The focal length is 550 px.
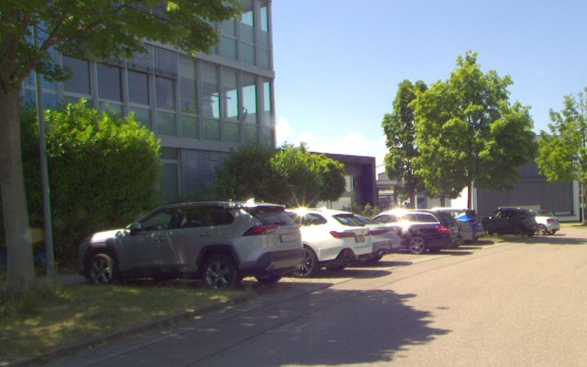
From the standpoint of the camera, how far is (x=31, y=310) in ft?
26.4

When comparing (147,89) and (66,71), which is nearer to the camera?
(66,71)

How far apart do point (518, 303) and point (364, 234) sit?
4806mm

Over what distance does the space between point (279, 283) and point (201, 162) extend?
43.9 feet

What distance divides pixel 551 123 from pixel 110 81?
29654 millimetres

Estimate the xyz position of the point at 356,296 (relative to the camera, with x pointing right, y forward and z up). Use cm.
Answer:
(112, 970, -192)

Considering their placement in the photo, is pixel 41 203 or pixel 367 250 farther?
pixel 41 203

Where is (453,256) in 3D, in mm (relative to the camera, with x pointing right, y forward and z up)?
(5233, 17480, -2284)

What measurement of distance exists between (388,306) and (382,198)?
181ft

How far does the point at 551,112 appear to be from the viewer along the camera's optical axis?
127 ft

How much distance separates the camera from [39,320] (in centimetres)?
747

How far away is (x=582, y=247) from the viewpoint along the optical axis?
20.9m

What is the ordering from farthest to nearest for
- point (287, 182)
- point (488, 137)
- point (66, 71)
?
point (488, 137), point (287, 182), point (66, 71)

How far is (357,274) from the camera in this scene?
40.8 feet

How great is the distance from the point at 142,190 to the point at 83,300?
7317 millimetres

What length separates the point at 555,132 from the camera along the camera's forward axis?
129 ft

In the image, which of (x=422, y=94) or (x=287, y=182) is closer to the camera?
(x=287, y=182)

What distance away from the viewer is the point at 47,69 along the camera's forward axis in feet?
30.3

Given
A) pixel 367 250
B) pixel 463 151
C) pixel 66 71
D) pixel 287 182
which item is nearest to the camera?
pixel 66 71

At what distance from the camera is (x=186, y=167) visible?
23176 mm

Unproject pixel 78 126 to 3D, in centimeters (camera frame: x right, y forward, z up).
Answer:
(-524, 1508, 134)

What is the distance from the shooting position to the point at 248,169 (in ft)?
70.5

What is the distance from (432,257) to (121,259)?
949 centimetres
